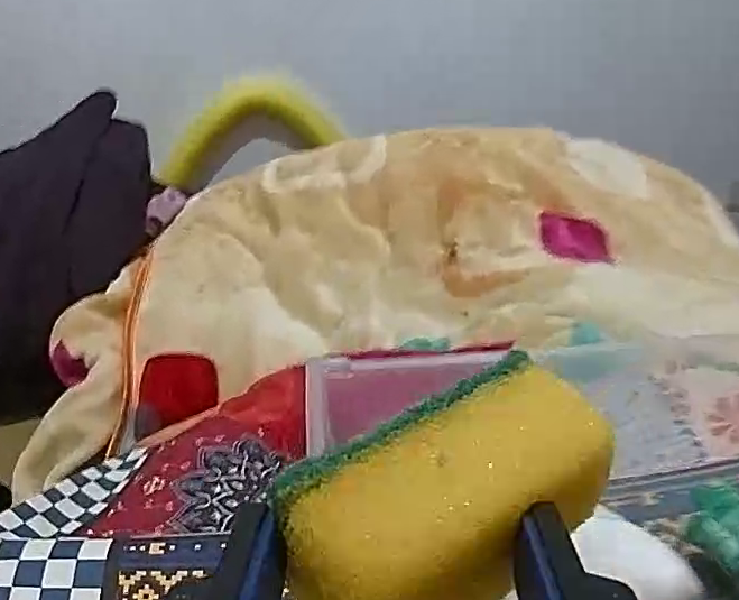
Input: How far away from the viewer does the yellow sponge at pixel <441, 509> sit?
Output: 108 mm
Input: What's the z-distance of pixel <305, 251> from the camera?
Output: 735 mm
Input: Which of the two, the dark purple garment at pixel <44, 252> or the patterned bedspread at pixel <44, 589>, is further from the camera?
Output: the dark purple garment
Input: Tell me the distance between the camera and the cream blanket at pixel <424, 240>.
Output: 741 mm
